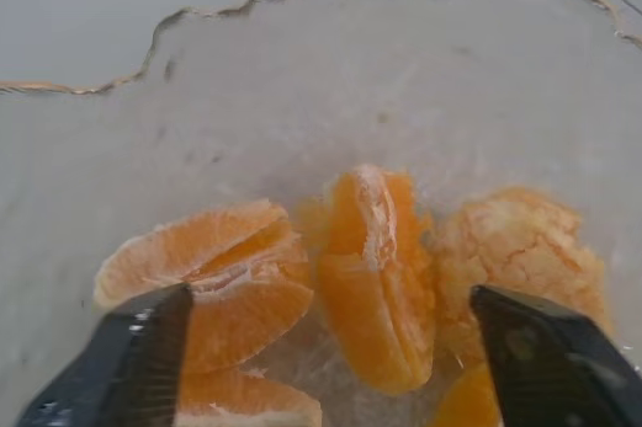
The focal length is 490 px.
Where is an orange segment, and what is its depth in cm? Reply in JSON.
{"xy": [240, 255], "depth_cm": 11.8}
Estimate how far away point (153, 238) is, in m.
0.120
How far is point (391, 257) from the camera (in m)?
0.116
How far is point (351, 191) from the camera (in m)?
0.123
